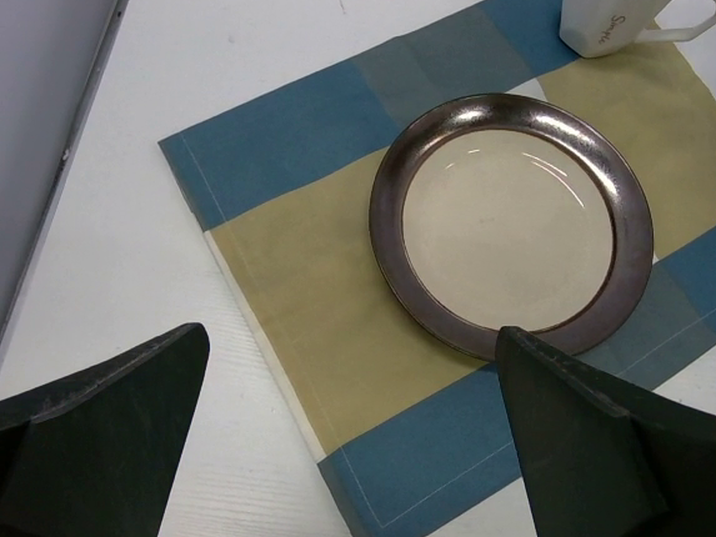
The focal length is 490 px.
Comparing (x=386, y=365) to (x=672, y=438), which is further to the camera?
(x=386, y=365)

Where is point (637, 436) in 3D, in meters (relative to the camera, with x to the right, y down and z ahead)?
(0.042, 0.025, 0.071)

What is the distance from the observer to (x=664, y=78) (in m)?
0.445

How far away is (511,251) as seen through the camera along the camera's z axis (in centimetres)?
38.5

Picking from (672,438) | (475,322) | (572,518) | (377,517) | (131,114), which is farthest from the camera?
(131,114)

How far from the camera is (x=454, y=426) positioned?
35.4cm

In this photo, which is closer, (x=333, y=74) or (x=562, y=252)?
(x=562, y=252)

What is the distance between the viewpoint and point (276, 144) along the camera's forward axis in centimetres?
41.2

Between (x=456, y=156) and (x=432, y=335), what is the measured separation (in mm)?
152

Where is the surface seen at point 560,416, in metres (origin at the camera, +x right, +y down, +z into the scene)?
(0.042, 0.031, 0.099)

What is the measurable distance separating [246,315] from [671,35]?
426 millimetres

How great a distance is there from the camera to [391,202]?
38.1cm

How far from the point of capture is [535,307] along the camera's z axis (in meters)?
0.372

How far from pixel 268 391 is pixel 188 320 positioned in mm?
82

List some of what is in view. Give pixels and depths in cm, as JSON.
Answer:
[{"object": "plate", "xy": [512, 226], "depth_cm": 39.1}]

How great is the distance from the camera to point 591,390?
0.090 metres

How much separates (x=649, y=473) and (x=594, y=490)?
2.0 cm

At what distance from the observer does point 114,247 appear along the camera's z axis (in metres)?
0.386
